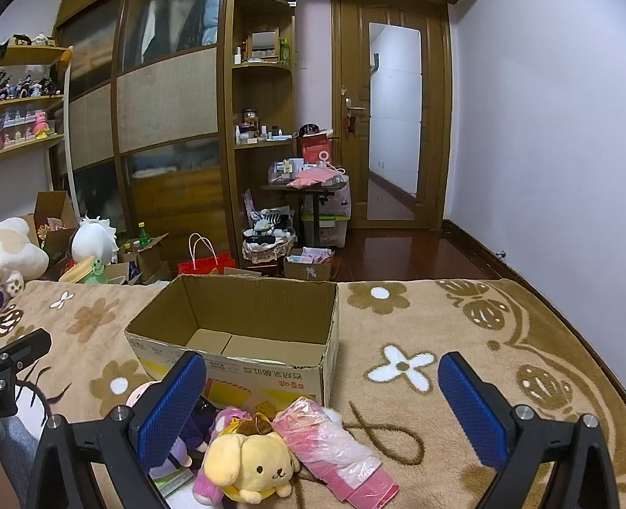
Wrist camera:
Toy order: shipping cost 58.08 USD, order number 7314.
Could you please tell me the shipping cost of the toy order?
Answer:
58.08 USD
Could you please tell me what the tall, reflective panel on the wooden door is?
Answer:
It appears to be a mirror.
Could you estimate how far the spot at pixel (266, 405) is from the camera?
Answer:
Looks like 26.9cm.
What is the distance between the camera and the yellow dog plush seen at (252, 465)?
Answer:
Its depth is about 16.7cm.
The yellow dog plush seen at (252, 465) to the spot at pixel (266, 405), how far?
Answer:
They're about 10.3cm apart.
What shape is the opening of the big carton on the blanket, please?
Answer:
Roughly rectangular
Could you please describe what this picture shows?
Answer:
Two gripper jaws with blue pads reach over a bed with a flower-patterned blanket, where plush toys and a pink plastic-wrapped item lie by an open cardboard box, with a wardrobe, shelves and a door behind.
